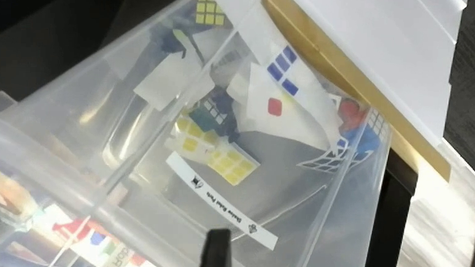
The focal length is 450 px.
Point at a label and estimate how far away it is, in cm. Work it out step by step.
Location: (218, 201)
Edges: (167, 158), (274, 247)
Span in pixels = √((274 − 167)² + (247 − 158)²) = 139 px
True span ≈ 9.3 cm
Distance = focal length × true span ÷ span in pixels = 450 × 9.3 ÷ 139 = 30.1 cm
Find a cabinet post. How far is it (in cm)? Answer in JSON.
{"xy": [388, 243], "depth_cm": 46.1}
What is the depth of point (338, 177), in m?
0.381
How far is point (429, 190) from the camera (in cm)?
55.1
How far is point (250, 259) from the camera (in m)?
0.291
